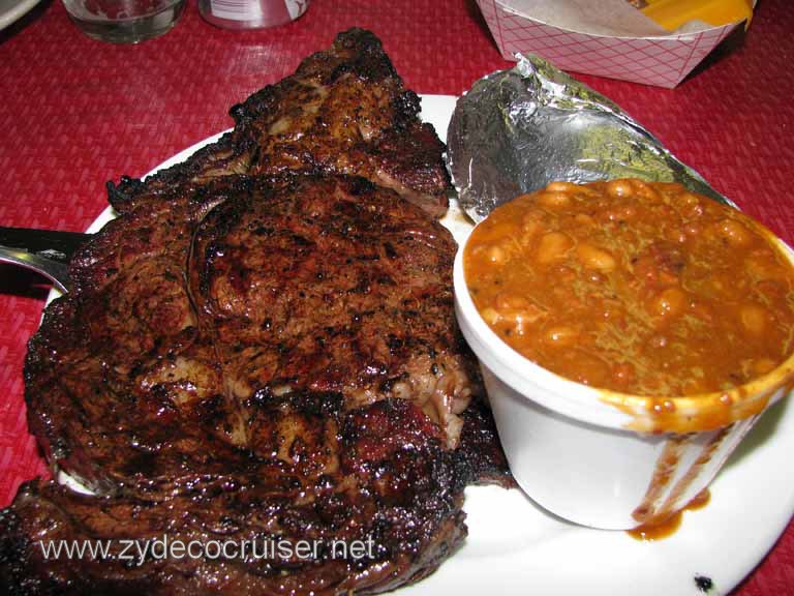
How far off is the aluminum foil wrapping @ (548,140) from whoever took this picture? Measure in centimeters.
40

